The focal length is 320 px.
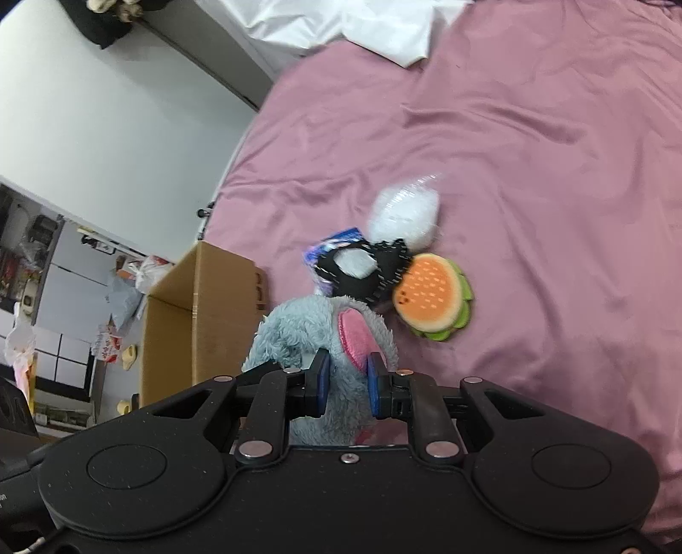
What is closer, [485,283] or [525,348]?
[525,348]

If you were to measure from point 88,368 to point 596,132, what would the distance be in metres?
3.357

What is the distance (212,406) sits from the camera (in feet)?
0.235

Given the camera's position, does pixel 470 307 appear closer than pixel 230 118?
Yes

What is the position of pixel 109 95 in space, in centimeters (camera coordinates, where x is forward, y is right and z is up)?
(88.7, -102.3, 79.0)

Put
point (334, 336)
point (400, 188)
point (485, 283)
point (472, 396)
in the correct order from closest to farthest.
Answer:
point (472, 396) → point (334, 336) → point (485, 283) → point (400, 188)

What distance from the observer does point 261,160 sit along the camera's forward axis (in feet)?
1.542

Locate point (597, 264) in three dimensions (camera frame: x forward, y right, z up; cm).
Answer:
(15.5, 15.5, 1.0)

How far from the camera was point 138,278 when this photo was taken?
1214 millimetres

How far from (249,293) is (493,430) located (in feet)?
0.986

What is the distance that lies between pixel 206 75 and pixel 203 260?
1483 mm

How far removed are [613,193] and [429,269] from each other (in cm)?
15.2

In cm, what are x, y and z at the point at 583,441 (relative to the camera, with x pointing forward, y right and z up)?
(4.8, 5.1, -3.5)

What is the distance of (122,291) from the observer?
67.95 inches

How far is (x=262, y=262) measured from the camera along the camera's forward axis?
0.380 meters

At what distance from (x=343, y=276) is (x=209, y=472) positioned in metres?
0.180

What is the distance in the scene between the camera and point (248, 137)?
53.8 cm

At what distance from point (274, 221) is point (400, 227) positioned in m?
0.207

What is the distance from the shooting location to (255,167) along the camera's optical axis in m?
0.473

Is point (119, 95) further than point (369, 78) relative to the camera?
Yes

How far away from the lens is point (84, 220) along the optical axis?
0.950m

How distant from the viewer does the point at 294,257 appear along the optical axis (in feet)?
1.137

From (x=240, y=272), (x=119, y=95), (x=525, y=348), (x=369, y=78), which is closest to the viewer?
(x=525, y=348)
